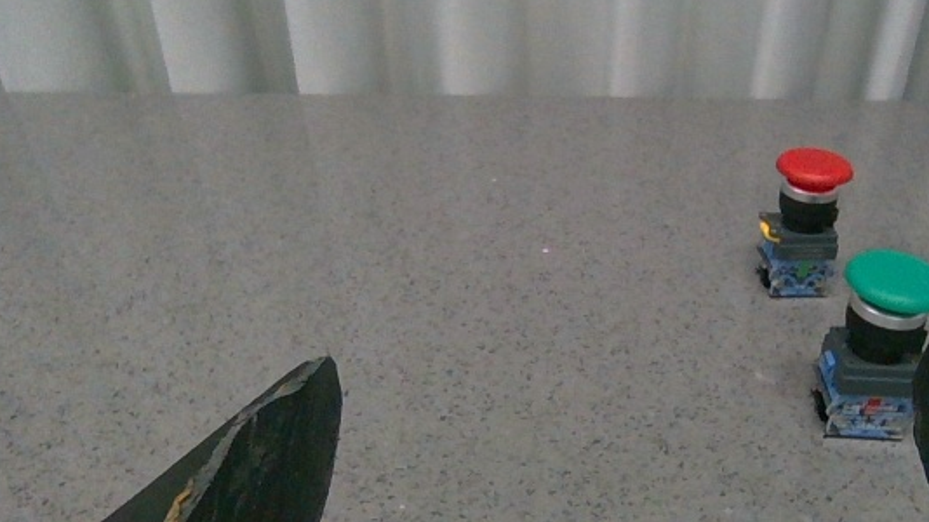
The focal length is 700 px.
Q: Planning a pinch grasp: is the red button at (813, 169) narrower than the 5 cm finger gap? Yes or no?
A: Yes.
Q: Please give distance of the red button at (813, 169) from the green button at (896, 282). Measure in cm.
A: 10.0 cm.
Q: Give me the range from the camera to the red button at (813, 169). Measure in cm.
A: 35.3 cm.
